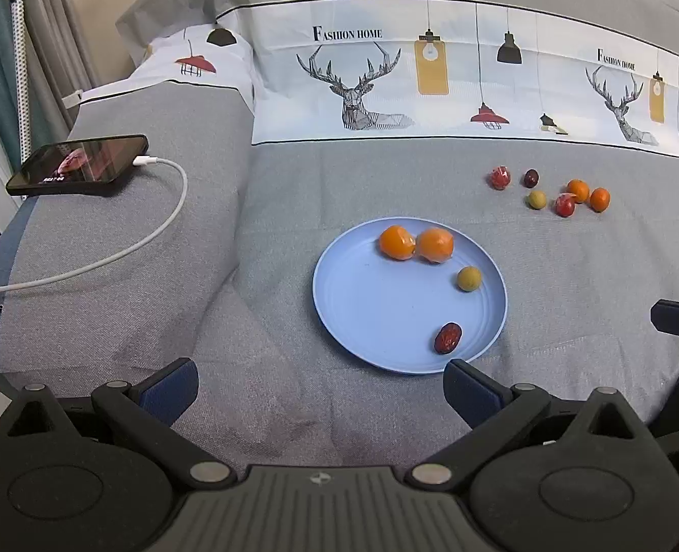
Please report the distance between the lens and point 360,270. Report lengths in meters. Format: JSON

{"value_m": 0.414}

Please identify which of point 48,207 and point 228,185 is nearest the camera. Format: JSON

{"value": "point 48,207"}

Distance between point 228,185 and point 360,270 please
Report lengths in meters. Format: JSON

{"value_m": 0.168}

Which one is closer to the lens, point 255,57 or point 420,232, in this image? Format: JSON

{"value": "point 420,232"}

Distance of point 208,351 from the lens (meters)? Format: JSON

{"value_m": 0.298}

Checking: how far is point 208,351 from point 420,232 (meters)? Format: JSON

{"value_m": 0.272}

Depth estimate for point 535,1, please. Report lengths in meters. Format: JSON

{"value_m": 0.532}

